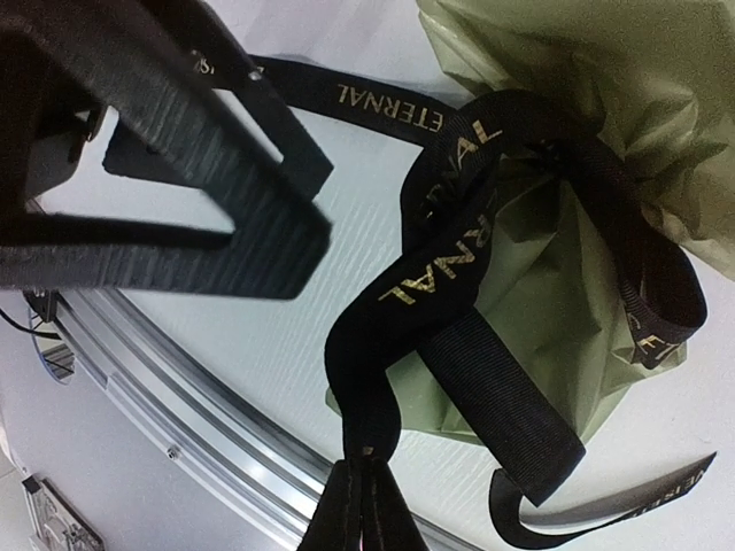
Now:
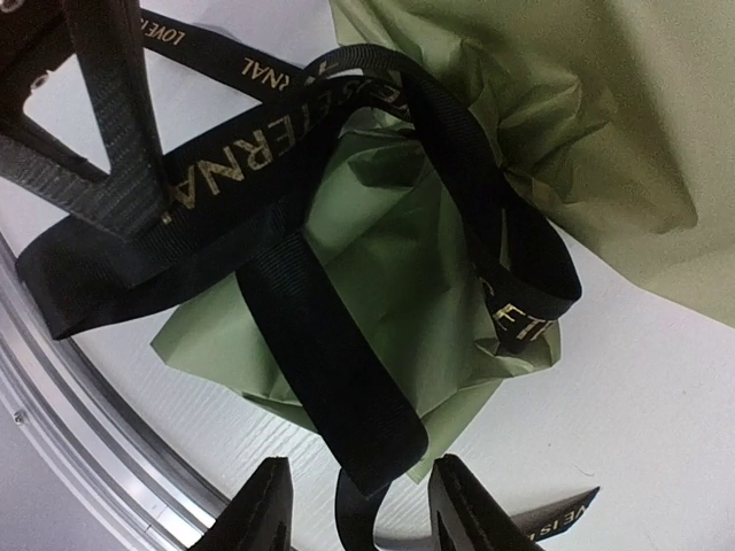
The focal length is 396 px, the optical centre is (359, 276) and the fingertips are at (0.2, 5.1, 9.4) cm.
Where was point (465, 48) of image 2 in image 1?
[575, 62]
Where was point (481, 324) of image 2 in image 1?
[620, 337]
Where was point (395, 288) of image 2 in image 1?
[546, 323]
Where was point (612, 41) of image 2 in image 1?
[728, 58]
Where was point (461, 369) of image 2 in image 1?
[603, 380]
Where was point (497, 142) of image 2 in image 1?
[626, 168]
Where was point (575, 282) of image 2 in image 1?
[704, 311]
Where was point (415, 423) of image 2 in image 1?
[577, 446]
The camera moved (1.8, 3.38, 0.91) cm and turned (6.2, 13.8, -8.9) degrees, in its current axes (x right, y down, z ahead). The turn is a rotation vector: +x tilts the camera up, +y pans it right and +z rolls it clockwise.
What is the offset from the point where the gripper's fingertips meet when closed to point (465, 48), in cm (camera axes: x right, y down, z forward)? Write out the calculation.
In image 1: (575, 62)
Lens distortion: noticeable, but triangulation still works here
With the camera's turn undone = (575, 62) rotated by (-6.2, -13.8, 8.9) degrees = (480, 155)
Shift in y = 155 - 48 = 107 px
Pixels from centre = 155 - 276 = -121 px
Depth = (focal length * move down - pixels from centre * move ahead) / shift = (396 * 3.38 - (-121) * 0.91) / 107 = (1338.48 - (-110.11)) / 107 = 1448.59 / 107 = 13.5 cm
Right of the camera ~ 4.2 cm
Down from the camera ~ -9.0 cm
From the fingertips = (right, down, depth) - fingertips = (4.2, -9.0, 13.5) - (0.2, 5.1, 9.4) = (4.0, -14.1, 4.1) cm
Between the fingers? no
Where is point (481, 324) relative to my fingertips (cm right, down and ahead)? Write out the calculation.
In image 1: (620, 337)
Lens distortion: too large to triangulate
Depth ~ 13.1 cm
Right of the camera ~ 4.2 cm
Down from the camera ~ 1.6 cm
From the fingertips = (right, down, depth) - fingertips = (4.2, 1.6, 13.1) - (0.2, 5.1, 9.4) = (4.0, -3.5, 3.7) cm
Between the fingers? no
